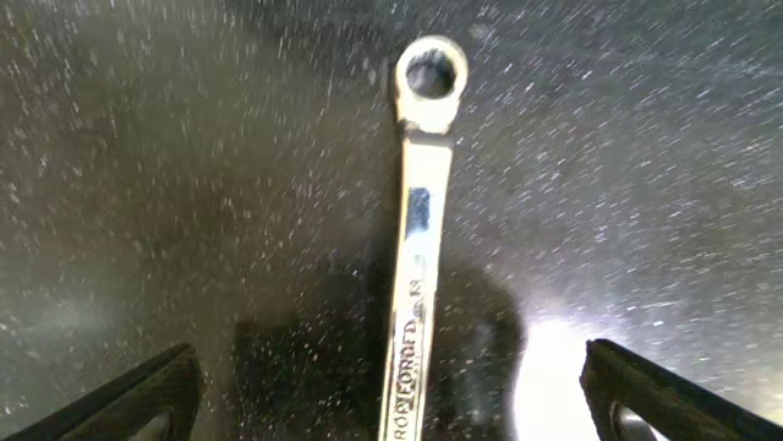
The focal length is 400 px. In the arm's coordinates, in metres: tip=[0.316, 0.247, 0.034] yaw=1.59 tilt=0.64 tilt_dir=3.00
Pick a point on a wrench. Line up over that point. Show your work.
Wrench: at (416, 245)
Going straight down, the gripper lands at: (379, 353)
Offset right in the picture ≈ 0.011 m
Offset up in the picture ≈ 0.032 m
Picture right, in the arm's axes = (cos(yaw), sin(yaw)) = (cos(1.59), sin(1.59)) = (-0.019, 1.000)
Picture up, in the arm's axes = (-sin(yaw), cos(yaw)) = (-1.000, -0.019)
Move = offset right · picture right + offset up · picture up = 0.011 · (-0.019, 1.000) + 0.032 · (-1.000, -0.019) = (-0.032, 0.010) m
Goal = tip + move = (0.316, 0.247) + (-0.032, 0.010) = (0.284, 0.257) m
Distance to move = √((-0.032)² + 0.010²) = 0.034 m
Already lined up (within 0.02 m)? 0.034 ≥ 0.02, so no
